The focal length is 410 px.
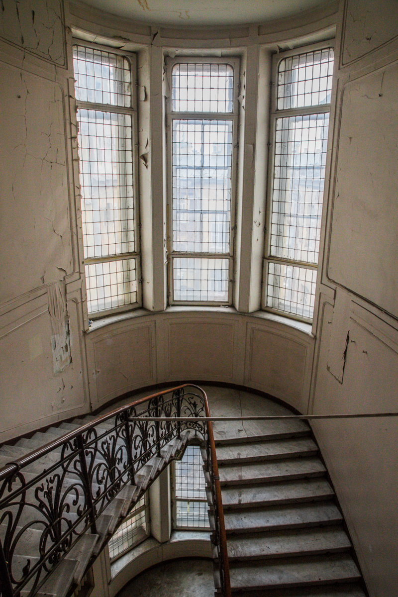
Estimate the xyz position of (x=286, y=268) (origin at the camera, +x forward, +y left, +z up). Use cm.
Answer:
(614, -131, 44)

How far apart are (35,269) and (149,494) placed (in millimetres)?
4933

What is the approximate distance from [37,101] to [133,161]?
5.86ft

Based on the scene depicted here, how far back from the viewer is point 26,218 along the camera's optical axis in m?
4.25

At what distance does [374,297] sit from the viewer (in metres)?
3.86

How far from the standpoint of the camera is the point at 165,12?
509 centimetres

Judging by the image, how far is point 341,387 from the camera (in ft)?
15.3

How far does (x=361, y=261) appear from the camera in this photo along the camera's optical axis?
4137mm

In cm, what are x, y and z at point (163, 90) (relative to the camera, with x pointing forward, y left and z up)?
(572, 49, 290)

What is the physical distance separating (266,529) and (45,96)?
215 inches

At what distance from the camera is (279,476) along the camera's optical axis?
206 inches

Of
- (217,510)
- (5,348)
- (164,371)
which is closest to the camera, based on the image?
(217,510)

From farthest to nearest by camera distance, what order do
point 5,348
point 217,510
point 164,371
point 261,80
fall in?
1. point 164,371
2. point 261,80
3. point 5,348
4. point 217,510

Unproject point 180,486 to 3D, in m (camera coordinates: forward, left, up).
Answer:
(7.44, 0.33, -3.40)

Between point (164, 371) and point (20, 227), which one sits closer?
point (20, 227)

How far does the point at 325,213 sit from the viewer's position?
5.03 meters

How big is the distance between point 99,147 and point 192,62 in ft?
5.93

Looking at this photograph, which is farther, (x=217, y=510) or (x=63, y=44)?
(x=63, y=44)

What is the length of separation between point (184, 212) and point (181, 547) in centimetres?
588

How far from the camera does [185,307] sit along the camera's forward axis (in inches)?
261

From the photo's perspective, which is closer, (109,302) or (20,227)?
(20,227)

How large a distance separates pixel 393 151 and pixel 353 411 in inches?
101

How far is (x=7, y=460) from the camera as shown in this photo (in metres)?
3.71
